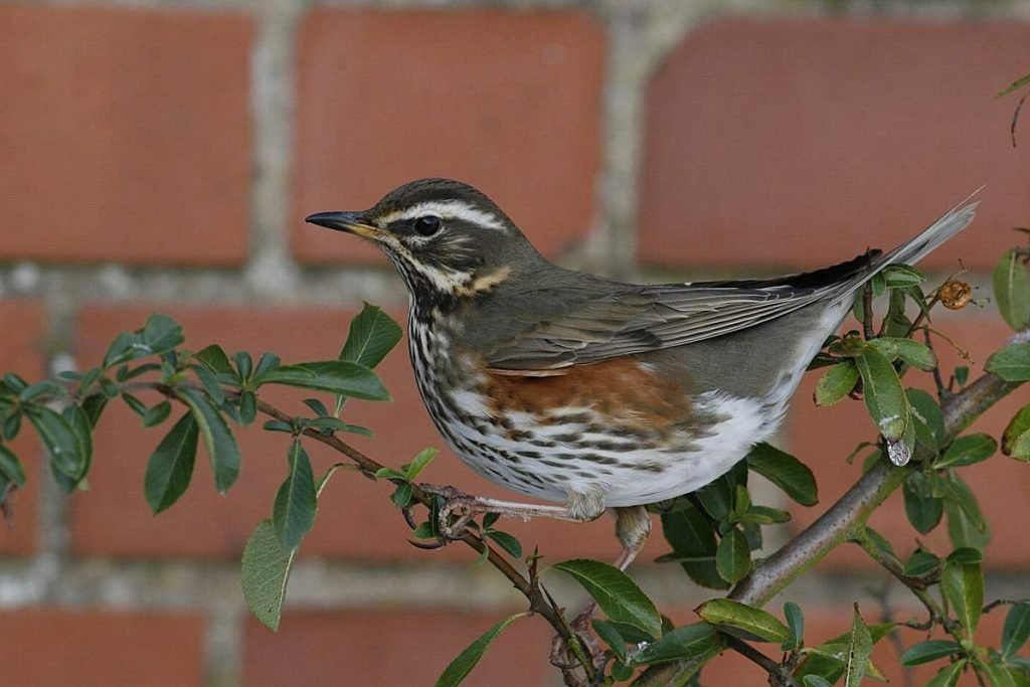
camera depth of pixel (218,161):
73.7 cm
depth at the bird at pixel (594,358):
65.8 cm
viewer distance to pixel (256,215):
73.4 cm
